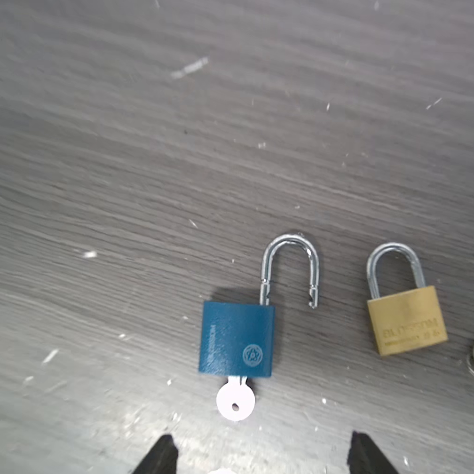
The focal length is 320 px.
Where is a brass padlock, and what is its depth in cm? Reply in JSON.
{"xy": [406, 321], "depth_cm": 16.0}
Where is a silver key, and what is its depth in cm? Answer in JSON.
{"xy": [234, 399], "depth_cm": 16.4}
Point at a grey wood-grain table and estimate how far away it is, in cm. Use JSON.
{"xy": [29, 155], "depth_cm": 18.7}
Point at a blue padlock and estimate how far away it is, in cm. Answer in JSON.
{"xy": [238, 344], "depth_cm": 15.9}
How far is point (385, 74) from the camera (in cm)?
17.9
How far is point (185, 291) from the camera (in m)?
0.18
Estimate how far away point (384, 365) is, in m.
0.17
